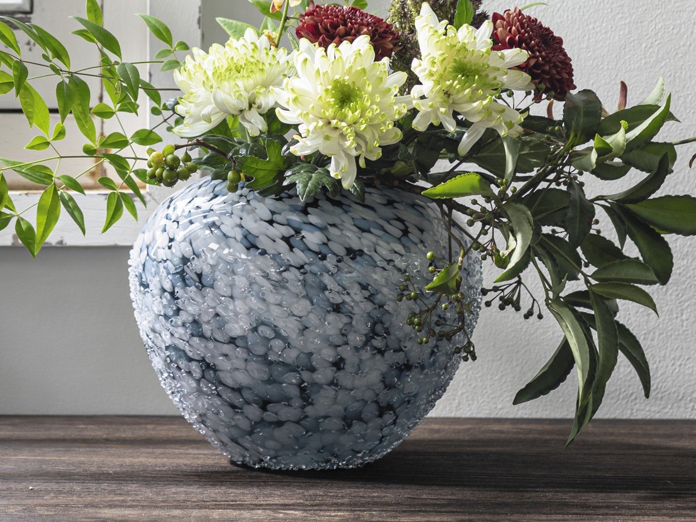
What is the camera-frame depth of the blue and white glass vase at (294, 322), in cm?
239.6
